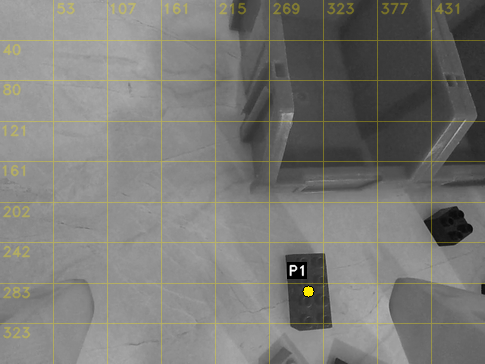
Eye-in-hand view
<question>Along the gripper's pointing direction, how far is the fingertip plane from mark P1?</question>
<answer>4.8 inches.</answer>
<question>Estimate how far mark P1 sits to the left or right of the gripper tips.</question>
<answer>Right: 2.4 inches.</answer>
